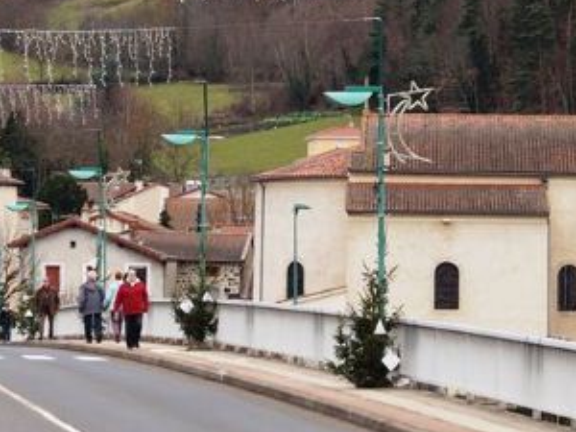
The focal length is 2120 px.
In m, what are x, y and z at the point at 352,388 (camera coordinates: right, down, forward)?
(1.00, 2.70, 33.16)

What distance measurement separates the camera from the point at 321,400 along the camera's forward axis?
99.6 feet

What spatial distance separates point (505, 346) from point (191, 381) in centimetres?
945

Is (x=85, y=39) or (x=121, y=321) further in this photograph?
(x=85, y=39)

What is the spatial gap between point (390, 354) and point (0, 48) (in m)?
36.5

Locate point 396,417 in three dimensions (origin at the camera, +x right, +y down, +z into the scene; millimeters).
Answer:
(1397, 2599, 27416)

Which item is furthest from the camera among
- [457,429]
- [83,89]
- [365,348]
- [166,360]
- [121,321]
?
[83,89]

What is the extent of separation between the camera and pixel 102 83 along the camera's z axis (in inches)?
3108

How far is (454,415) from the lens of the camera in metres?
28.0

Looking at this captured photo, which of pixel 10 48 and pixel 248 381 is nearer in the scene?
pixel 248 381

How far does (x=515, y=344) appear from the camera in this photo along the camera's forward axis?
92.9 ft

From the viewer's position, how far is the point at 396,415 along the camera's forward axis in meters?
27.8

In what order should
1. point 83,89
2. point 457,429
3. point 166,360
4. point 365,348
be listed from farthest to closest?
point 83,89, point 166,360, point 365,348, point 457,429

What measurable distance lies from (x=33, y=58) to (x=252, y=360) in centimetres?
3256

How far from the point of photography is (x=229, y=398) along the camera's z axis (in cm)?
3281

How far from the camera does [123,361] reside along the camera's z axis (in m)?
44.2

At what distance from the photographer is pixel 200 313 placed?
4640 centimetres

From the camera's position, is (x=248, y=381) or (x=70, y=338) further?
(x=70, y=338)

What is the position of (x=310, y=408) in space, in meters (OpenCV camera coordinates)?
(0.32, 2.77, 30.62)

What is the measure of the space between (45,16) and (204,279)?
24.5 m

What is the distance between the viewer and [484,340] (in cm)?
2964

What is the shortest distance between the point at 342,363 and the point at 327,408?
4.45m

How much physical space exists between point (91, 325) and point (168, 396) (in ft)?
64.7
